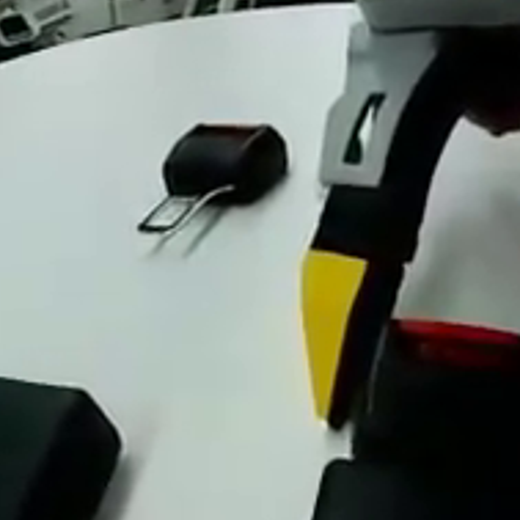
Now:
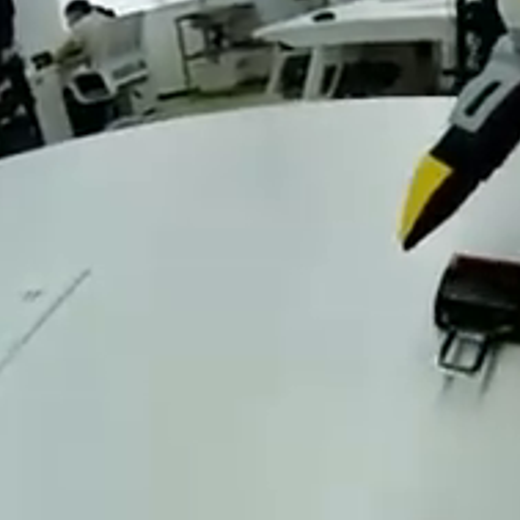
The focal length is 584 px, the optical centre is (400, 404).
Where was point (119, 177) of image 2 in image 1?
out of view
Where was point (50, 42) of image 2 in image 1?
out of view
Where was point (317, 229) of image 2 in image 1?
[116, 128]
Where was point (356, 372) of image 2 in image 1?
[83, 247]
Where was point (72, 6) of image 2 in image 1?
out of view
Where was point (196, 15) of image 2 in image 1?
out of view
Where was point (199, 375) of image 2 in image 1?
out of view
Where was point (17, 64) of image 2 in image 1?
out of view
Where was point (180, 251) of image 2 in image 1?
out of view
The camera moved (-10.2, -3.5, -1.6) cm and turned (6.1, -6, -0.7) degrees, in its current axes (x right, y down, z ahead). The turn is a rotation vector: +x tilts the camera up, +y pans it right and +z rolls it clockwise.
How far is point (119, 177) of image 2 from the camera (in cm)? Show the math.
Same point in image 1: out of view, so can't triangulate
Estimated depth: about 55.6 cm
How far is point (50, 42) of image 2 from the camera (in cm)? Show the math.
Same point in image 1: out of view, so can't triangulate
Estimated depth: about 312.9 cm
